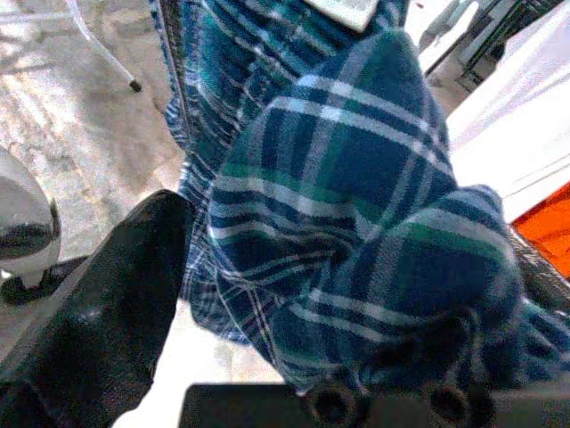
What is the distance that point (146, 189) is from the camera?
34.51 inches

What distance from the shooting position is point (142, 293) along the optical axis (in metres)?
0.066

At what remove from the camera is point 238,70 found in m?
0.068

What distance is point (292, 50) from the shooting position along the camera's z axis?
0.203ft

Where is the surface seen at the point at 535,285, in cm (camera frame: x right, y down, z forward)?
(4.3, 1.3, 6.2)

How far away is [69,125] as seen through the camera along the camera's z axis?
35.35 inches

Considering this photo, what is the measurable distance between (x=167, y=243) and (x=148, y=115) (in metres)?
1.005

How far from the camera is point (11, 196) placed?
372mm

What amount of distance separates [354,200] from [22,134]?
1027mm

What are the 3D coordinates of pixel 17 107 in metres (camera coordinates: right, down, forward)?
(-0.654, -0.245, 0.877)

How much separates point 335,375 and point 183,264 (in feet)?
0.136

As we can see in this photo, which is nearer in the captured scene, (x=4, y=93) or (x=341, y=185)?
(x=341, y=185)

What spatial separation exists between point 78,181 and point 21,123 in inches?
8.11

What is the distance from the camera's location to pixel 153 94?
3.346 ft

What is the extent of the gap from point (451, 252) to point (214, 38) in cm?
5.5

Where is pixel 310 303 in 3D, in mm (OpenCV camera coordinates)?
(4, 17, 65)

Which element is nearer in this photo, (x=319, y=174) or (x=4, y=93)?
(x=319, y=174)

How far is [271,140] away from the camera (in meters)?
0.063

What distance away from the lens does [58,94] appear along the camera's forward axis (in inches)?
36.51

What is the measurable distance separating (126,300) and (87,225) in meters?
0.845

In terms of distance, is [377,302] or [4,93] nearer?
[377,302]
